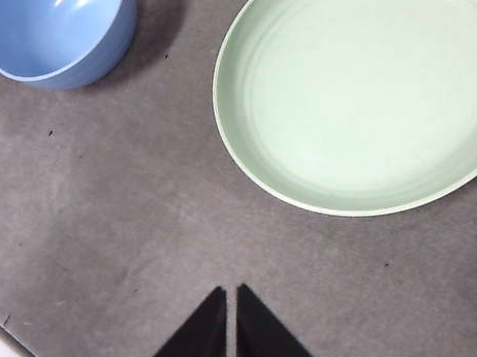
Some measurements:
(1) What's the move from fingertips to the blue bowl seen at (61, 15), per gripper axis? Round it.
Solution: 15 cm to the left, 7 cm up and 36 cm forward to reach the blue bowl.
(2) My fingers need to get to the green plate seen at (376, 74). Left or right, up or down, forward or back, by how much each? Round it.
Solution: Move 10 cm to the right, 3 cm up and 22 cm forward.
